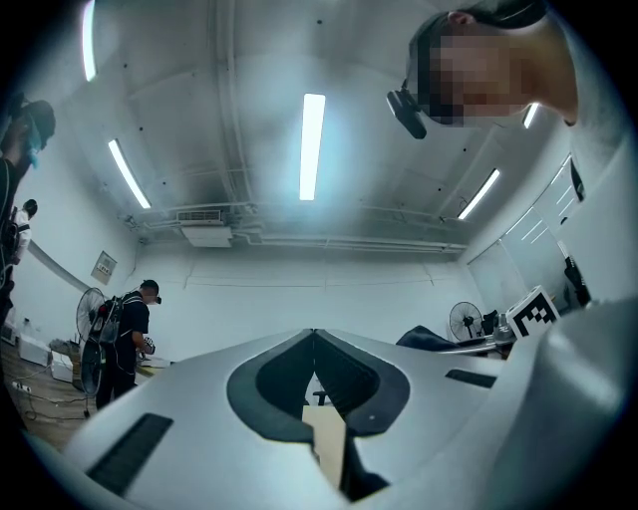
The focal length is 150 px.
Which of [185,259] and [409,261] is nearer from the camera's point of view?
[185,259]

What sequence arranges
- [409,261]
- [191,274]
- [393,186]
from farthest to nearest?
[409,261]
[393,186]
[191,274]

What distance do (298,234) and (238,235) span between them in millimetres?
1120

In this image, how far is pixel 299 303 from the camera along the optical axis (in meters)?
2.41

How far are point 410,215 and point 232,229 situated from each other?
12.832 ft

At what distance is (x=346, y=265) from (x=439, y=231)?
3044 mm

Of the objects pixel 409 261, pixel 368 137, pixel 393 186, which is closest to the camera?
pixel 368 137

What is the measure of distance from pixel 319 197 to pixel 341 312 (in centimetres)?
220.0

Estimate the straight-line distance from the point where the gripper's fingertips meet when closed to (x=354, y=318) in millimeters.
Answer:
2517

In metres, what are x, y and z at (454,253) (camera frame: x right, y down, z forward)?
(3.953, -0.032, 3.458)

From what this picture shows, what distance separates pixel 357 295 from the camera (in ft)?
8.47

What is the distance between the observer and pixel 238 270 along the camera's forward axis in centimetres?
262.1

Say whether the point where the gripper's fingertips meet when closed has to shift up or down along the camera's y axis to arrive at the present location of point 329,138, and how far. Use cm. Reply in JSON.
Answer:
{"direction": "up", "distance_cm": 188.3}

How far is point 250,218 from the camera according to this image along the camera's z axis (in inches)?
99.14

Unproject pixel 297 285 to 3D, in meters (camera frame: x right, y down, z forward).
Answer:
(-0.345, 0.541, 2.586)

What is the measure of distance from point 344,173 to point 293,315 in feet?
8.61

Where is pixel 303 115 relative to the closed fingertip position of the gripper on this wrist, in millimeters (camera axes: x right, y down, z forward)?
(-133, -1336, 968)

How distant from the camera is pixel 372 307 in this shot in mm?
2470

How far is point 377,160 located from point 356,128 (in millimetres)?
709

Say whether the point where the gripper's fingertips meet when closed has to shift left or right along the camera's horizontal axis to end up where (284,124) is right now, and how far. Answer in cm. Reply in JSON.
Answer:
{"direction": "left", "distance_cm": 46.1}

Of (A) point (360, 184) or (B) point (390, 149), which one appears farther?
(A) point (360, 184)

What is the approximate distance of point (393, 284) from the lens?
2.78 meters

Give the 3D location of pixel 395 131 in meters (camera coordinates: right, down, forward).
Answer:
(1.291, -2.038, 1.909)

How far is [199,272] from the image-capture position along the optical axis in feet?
8.11

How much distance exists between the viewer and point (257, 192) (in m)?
2.52

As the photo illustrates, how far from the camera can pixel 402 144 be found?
2.08 m

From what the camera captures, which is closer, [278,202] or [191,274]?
[278,202]
